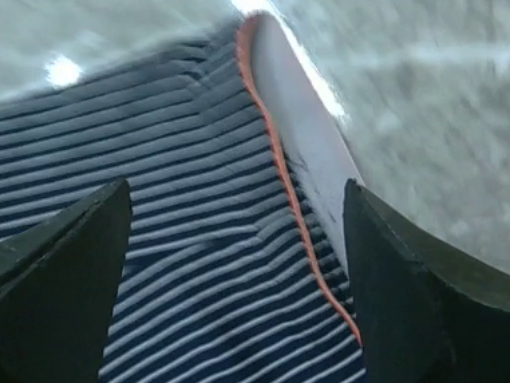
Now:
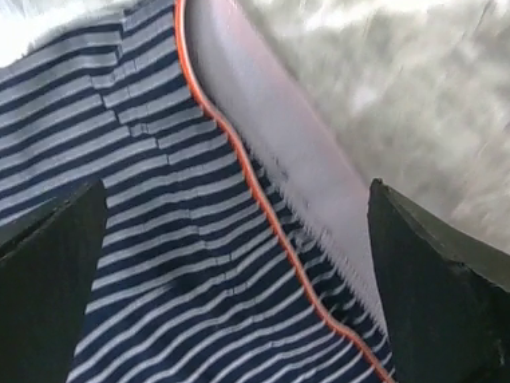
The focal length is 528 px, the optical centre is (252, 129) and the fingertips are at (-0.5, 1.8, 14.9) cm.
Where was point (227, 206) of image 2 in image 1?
[262, 191]
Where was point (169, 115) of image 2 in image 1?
[232, 111]
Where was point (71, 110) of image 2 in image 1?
[163, 97]
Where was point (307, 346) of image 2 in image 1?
[305, 316]
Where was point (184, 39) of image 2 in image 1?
[248, 56]
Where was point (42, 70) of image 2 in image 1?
[150, 66]
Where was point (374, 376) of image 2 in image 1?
[364, 362]
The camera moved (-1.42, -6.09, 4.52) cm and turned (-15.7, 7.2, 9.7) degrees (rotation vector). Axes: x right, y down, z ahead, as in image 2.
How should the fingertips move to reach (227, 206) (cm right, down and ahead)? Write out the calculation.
Same point in image 1: (262, 191)
Lens distortion: small
Without the rotation = (262, 191) rotated by (15.7, -7.2, -9.7) degrees = (193, 49)
Disparity in y = 49 - 206 = -157 px
Pixels from centre = 49 - 129 = -80 px
Depth = (focal length * move down - pixels from centre * move ahead) / disparity = (528 * (-6.09) - (-80) * 4.52) / (-157) = (-3215.52 - (-361.6)) / (-157) = -2853.92 / (-157) = 18.2 cm
Right of the camera = (x - centre x) * depth / focal length = (227 - 252) * 18.2 / 528 = -0.9 cm
Down from the camera = (y - centre y) * depth / focal length = (206 - 129) * 18.2 / 528 = 2.7 cm
From the fingertips = (right, down, depth) - fingertips = (-0.9, 2.7, 18.2) - (-0.5, 1.8, 14.9) = (-0.4, 0.9, 3.3) cm
Between the fingers? no
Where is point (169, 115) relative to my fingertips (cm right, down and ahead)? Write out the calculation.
Same point in image 1: (232, 111)
Lens distortion: small
Without the rotation = (232, 111) rotated by (15.7, -7.2, -9.7) degrees = (146, -30)
Disparity in y = -30 - 115 = -145 px
Pixels from centre = -30 - 129 = -159 px
Depth = (focal length * move down - pixels from centre * move ahead) / disparity = (528 * (-6.09) - (-159) * 4.52) / (-145) = (-3215.52 - (-718.68)) / (-145) = -2496.84 / (-145) = 17.2 cm
Right of the camera = (x - centre x) * depth / focal length = (169 - 252) * 17.2 / 528 = -2.7 cm
Down from the camera = (y - centre y) * depth / focal length = (115 - 129) * 17.2 / 528 = -0.5 cm
From the fingertips = (right, down, depth) - fingertips = (-2.7, -0.5, 17.2) - (-0.5, 1.8, 14.9) = (-2.2, -2.3, 2.3) cm
Between the fingers? no
